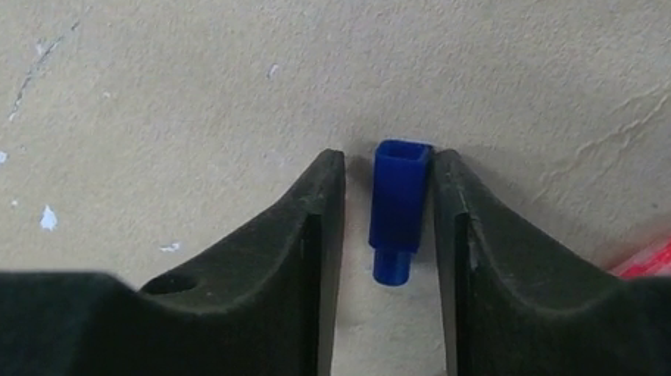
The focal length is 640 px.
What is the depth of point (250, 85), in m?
0.156
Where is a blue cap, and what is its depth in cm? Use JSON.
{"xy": [403, 157], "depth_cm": 14.6}
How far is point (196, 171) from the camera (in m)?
0.164
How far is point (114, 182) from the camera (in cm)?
16.9
